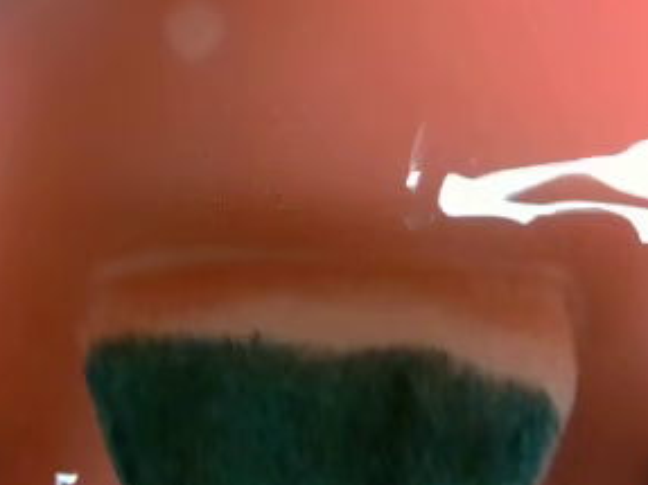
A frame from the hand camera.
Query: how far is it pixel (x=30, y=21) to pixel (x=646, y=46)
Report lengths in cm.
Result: 7.1 centimeters
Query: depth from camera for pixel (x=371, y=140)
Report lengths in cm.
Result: I'd estimate 8.7 centimeters.
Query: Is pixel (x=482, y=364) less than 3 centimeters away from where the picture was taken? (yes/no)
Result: No
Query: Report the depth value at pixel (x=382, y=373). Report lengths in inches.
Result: About 3.0 inches.
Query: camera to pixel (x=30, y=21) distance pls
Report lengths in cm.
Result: The camera is 8.1 centimeters from pixel (x=30, y=21).
